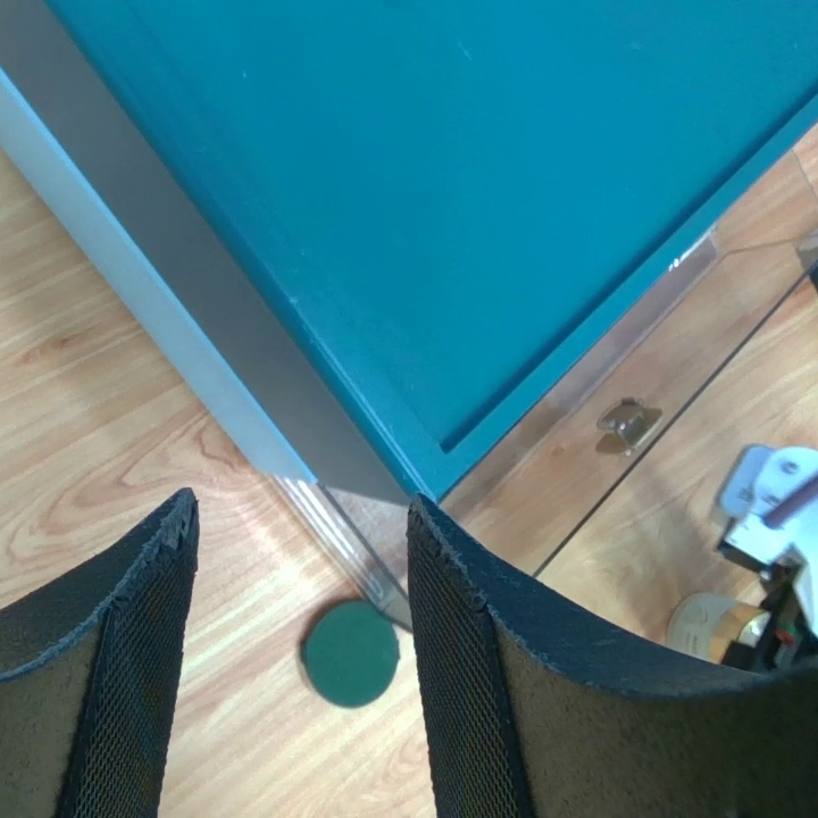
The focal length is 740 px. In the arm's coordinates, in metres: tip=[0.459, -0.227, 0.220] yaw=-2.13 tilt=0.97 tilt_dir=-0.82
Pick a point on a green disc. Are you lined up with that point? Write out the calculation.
Green disc: pixel (352, 649)
Going straight down, the gripper lands at: (147, 477)
Offset right in the image ≈ 0.105 m
Offset up in the image ≈ -0.087 m
Image right, in the arm's axes = (cos(yaw), sin(yaw)) = (cos(-2.13), sin(-2.13)) = (-0.531, -0.848)
Image up, in the arm's axes = (-sin(yaw), cos(yaw)) = (0.848, -0.531)
Move = offset right × image right + offset up × image up = 0.105 × (-0.531, -0.848) + (-0.087) × (0.848, -0.531) = (-0.130, -0.043) m
Target = tip + move = (0.459, -0.227) + (-0.130, -0.043) = (0.329, -0.270) m
Length of the move = √((-0.130)² + (-0.043)²) = 0.137 m
Lined up (within 0.02 m)? 0.137 ≥ 0.02, so no
